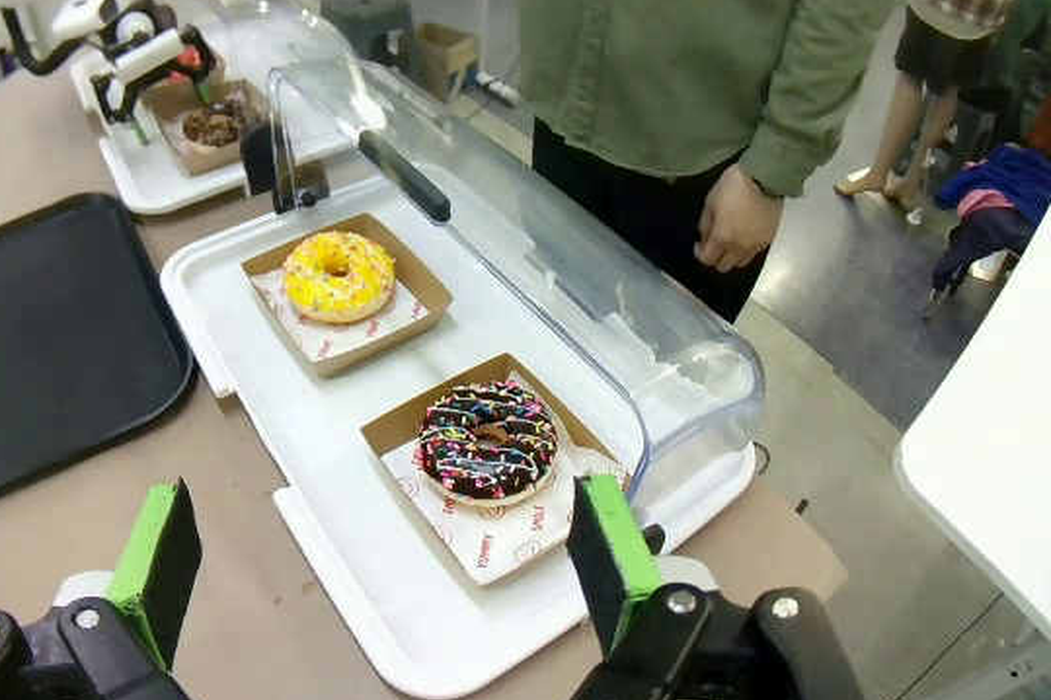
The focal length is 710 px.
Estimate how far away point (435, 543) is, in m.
0.44
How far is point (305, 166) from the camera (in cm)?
65.5
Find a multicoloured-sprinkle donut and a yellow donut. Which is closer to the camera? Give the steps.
Multicoloured-sprinkle donut: at (490, 433), depth ~ 45.4 cm
Yellow donut: at (338, 275), depth ~ 59.5 cm
Comparison: 45.4 < 59.5
Closer: multicoloured-sprinkle donut
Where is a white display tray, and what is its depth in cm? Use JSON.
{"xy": [402, 597], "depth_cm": 40.8}
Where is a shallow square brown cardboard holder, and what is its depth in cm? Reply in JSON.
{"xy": [420, 281], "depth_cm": 59.2}
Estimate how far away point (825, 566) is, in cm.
40.8
